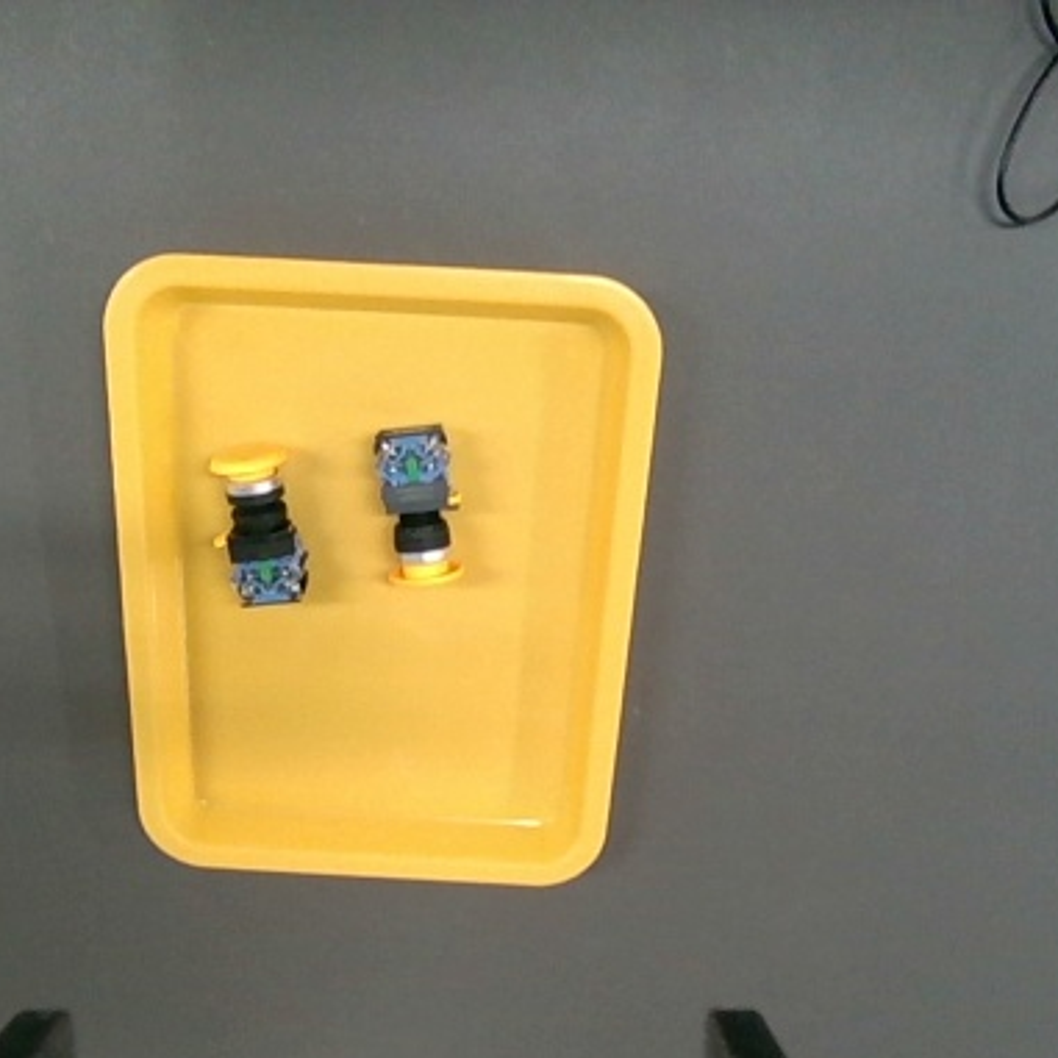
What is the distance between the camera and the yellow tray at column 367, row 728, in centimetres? Roughly 61.8 cm from the viewpoint.
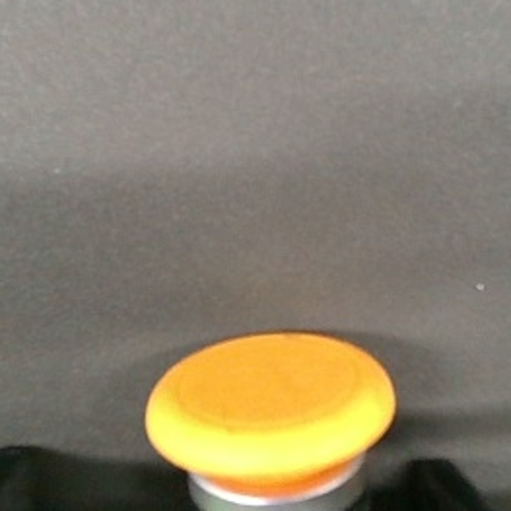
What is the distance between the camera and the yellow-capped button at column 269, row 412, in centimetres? Roughly 11.5 cm from the viewpoint.
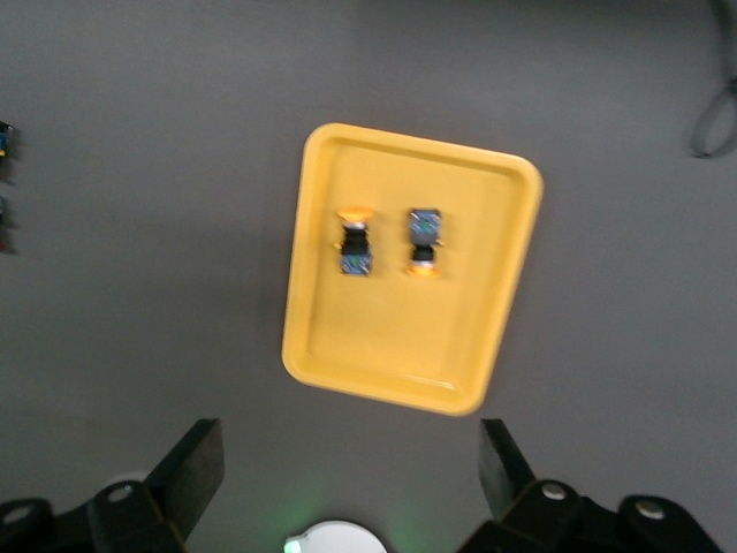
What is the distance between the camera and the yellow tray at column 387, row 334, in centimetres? Roughly 59.2 cm from the viewpoint.
